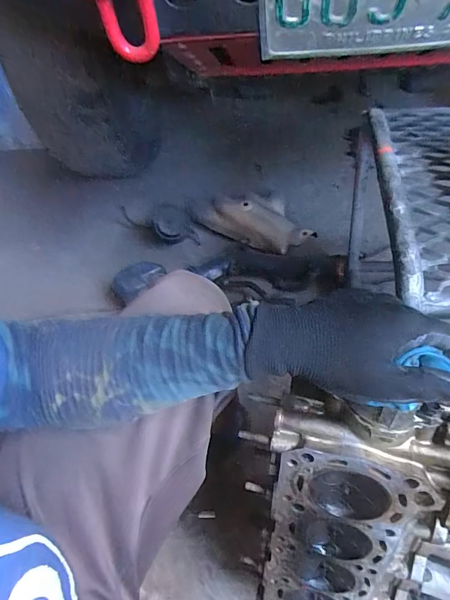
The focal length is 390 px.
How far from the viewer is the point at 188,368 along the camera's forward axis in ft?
0.990

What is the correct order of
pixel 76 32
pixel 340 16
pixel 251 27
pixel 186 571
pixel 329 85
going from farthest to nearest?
pixel 329 85 > pixel 76 32 > pixel 186 571 > pixel 251 27 > pixel 340 16

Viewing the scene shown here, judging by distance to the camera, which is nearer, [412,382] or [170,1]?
[412,382]

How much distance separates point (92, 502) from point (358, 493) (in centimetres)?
26.0

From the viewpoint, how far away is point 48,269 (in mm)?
1467

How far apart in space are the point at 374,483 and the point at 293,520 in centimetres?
11.8

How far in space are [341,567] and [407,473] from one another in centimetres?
19.7

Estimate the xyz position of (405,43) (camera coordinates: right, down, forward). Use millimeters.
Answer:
(253, -356, 532)

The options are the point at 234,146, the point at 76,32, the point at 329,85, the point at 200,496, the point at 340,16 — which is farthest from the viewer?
the point at 234,146

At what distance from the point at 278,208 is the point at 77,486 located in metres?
0.950

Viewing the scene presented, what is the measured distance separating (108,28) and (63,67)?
2.190ft

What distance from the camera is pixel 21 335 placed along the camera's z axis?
335 millimetres

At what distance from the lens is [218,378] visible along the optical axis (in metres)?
0.304

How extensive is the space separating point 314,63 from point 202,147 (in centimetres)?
76.5

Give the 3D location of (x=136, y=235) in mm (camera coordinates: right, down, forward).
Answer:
(-304, -220, 1384)

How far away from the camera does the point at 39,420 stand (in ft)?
1.089

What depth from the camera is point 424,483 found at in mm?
323

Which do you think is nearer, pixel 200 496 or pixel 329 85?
pixel 200 496

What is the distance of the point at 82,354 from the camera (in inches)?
12.63

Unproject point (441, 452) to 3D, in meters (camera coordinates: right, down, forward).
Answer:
(0.195, 0.137, 0.326)

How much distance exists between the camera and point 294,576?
476mm

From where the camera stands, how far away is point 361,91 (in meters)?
1.387

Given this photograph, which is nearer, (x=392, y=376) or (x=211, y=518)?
(x=392, y=376)
